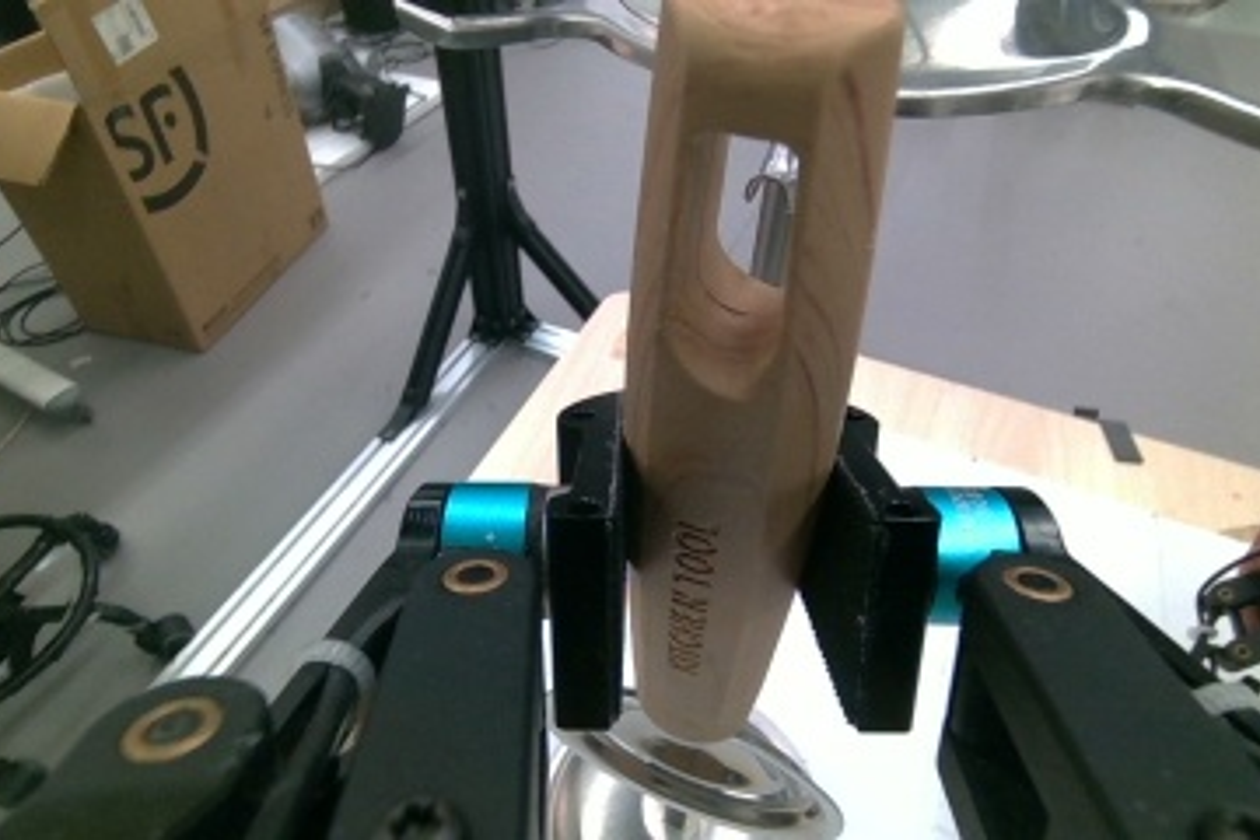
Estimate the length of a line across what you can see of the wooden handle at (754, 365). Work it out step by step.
Real span ~ 2.4 cm
Opposite edges: (630, 350), (849, 378)
Span in the image = sqrt((849 - 630)**2 + (378 - 350)**2) = 221 px
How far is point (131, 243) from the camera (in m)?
1.359
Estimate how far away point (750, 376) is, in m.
0.080
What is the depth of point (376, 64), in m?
2.224
